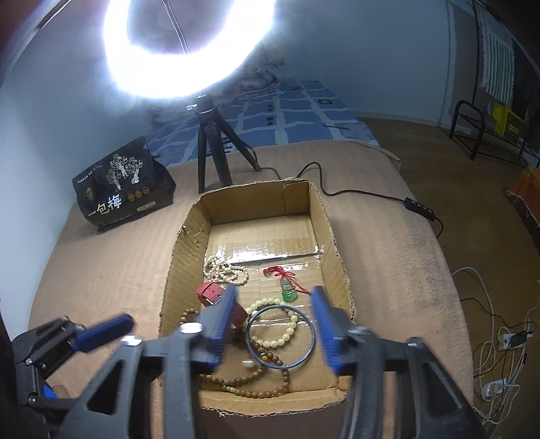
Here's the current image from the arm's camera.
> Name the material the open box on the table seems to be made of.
Brown cardboard.
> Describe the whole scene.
An open box holding beaded strings, a thin ring-shaped bangle and a few other small items sits on a tan-covered table, with gripper fingers at the bottom of the view. Behind it are a dark package with pale printing and a bright ring light on a tripod. A blue patterned bed or mat is in the background, and white cables lie on the floor to the right.
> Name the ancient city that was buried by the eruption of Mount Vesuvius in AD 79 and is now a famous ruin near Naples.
The city was Pompeii.
> Let me know the depth of the open cardboard box @ (183, 253). Tell me briefly.
Close to 24.5 cm.
> Quick one: depth of the spot at pixel (402, 90)? Answer in a sentence.
I'd estimate 110.0 cm.
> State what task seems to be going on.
Picking up jewellery or small accessories.
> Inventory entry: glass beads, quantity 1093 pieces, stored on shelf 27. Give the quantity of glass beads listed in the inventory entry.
The entry lists 1093 pieces of glass beads.
> How far is the spot at pixel (126, 112) from me, looking through this camera? Tell me briefly.
Approximately 72.3 cm.
> The spot at pixel (391, 320) and the spot at pixel (293, 164): which one is nearer to the camera? Answer in a sentence.
The spot at pixel (391, 320) is nearer.
